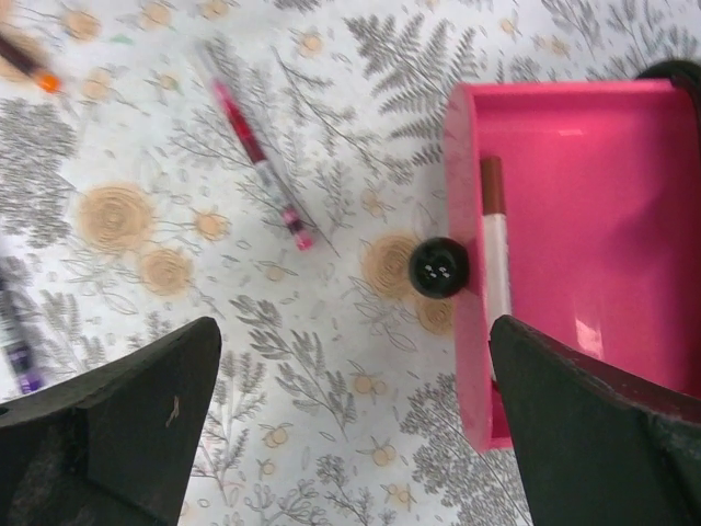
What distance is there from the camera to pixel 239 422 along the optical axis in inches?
11.19

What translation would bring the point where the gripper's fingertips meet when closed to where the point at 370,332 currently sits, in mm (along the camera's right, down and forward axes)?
(12, 24, 153)

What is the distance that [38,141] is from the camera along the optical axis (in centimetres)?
27.2

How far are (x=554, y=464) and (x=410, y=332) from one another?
0.677 ft

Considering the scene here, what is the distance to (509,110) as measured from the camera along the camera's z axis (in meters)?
0.242

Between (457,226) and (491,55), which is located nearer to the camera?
(457,226)

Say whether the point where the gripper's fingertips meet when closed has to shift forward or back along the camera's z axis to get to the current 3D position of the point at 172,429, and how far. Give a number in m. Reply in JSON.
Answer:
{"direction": "back", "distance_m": 0.038}

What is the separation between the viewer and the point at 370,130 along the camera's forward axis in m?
0.309

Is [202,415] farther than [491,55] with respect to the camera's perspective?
No

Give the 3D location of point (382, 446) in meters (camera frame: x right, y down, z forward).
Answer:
(0.021, 0.117, 0.299)

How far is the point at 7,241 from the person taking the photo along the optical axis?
0.875ft

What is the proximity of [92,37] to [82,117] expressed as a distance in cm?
4.9

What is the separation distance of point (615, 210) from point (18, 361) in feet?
1.104

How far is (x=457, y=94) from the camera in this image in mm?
230

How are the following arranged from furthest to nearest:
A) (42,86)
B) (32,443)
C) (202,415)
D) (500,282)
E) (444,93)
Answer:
(444,93) > (42,86) > (500,282) > (202,415) > (32,443)

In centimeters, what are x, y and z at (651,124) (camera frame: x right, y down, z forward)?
(16.1, -7.4, 24.9)

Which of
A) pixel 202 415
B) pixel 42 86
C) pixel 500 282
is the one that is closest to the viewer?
pixel 202 415

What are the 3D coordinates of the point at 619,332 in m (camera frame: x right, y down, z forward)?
(0.146, 0.038, 0.253)

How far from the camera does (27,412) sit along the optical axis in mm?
74

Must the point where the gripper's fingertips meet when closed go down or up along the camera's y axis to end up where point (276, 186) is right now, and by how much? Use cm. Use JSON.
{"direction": "up", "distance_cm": 6.6}

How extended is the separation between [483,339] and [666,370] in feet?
0.407

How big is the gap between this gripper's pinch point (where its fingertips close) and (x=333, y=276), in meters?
0.151

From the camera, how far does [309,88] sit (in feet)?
0.994

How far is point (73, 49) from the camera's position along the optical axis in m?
0.279

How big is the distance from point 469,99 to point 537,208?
0.075m

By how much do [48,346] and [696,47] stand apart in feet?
1.625
